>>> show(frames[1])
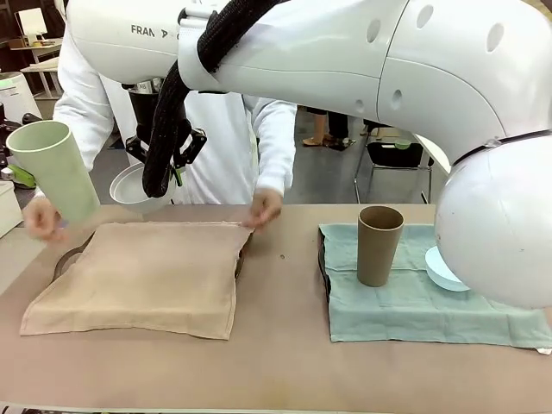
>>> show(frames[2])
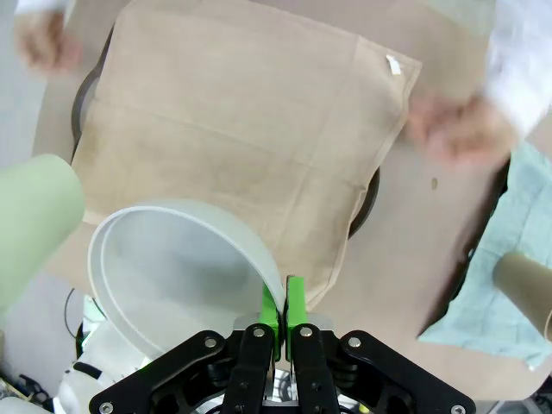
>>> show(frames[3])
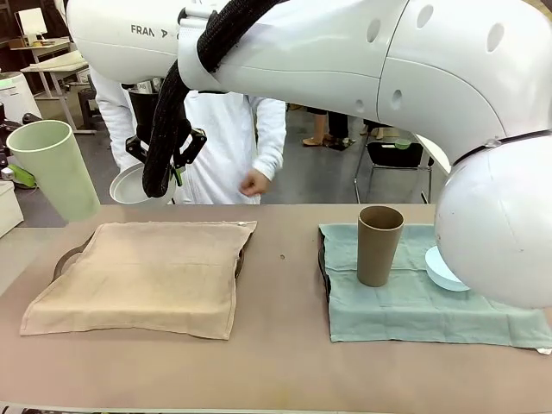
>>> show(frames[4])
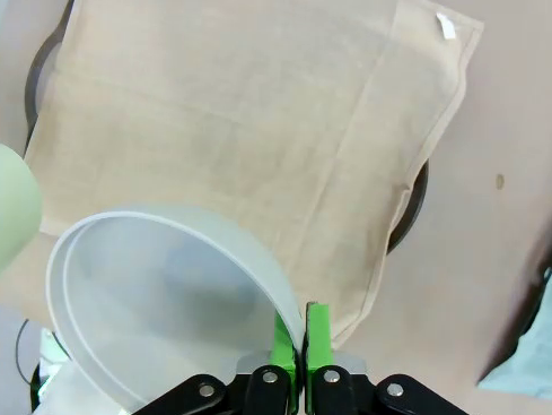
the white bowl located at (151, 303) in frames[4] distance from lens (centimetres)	17
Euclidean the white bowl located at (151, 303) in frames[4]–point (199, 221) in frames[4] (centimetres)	6
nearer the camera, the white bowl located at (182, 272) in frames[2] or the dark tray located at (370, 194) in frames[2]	white bowl
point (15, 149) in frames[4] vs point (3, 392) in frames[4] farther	point (3, 392) in frames[4]
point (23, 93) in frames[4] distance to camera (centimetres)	40
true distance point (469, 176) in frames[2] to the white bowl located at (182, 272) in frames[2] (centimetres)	40
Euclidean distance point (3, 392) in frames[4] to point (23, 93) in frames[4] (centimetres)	189
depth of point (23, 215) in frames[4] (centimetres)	17
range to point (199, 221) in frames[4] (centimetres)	14
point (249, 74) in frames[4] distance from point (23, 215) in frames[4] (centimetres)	27
